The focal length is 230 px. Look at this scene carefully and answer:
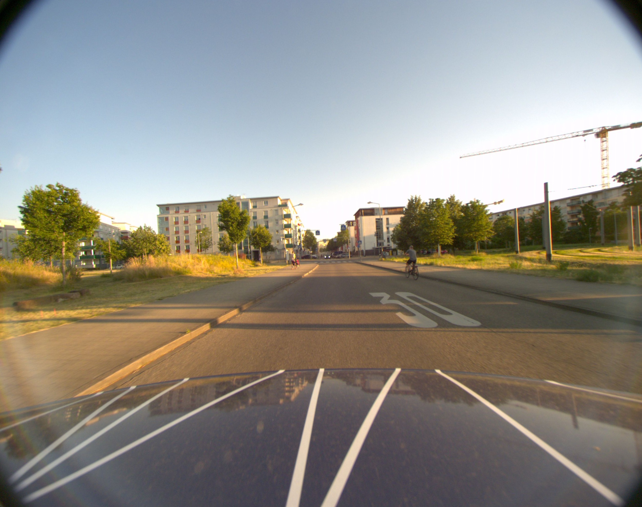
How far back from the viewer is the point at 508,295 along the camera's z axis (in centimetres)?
723

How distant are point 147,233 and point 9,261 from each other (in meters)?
17.1

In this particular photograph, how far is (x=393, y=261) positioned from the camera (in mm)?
28949

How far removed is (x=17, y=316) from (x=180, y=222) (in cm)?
6834

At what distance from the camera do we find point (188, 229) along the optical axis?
6582cm

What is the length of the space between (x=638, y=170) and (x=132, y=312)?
668 inches

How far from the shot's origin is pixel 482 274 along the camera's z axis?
39.8ft

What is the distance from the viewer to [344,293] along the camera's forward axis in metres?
8.85

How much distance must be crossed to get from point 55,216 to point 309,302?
16043mm

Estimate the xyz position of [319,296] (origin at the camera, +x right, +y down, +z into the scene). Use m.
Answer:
(-0.12, 1.56, 8.61)

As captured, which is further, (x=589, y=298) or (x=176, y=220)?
(x=176, y=220)

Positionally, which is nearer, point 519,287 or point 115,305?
point 115,305

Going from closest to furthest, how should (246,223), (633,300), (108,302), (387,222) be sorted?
(633,300) → (108,302) → (246,223) → (387,222)

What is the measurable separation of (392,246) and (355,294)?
57.4 m

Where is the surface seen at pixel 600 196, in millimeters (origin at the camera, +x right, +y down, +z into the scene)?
(90837, -19516, 73601)

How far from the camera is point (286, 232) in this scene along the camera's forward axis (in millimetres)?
65404

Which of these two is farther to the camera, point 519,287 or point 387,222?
point 387,222

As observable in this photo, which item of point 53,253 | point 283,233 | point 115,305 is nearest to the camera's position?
point 115,305

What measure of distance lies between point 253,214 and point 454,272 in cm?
5955

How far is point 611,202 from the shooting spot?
209 feet

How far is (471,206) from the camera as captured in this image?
34584 millimetres

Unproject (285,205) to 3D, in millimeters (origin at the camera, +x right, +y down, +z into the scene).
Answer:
(-10389, -14471, 64670)

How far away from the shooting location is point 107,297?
9335 mm
